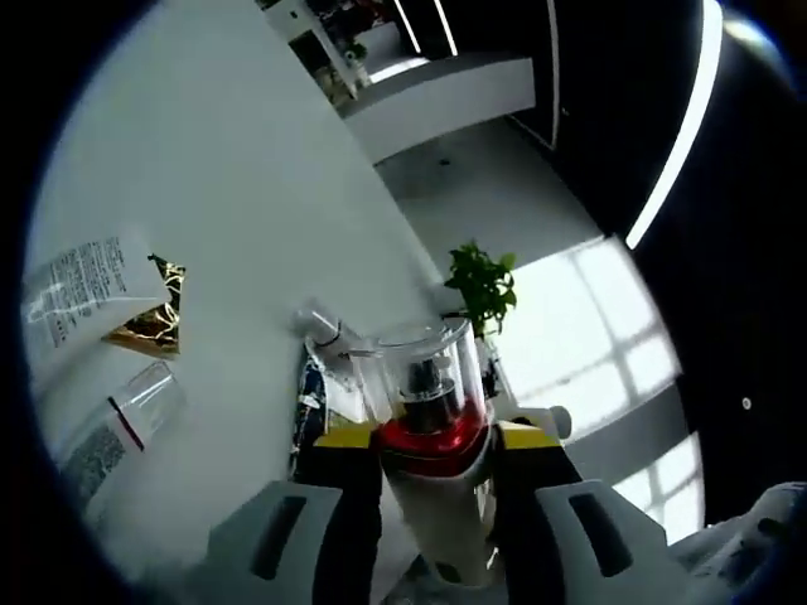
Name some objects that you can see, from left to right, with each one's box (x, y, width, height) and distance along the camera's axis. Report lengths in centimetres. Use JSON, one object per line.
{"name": "clear plastic jar", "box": [351, 319, 137, 157], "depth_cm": 8.4}
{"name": "green potted plant", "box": [444, 241, 73, 97], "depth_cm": 103.7}

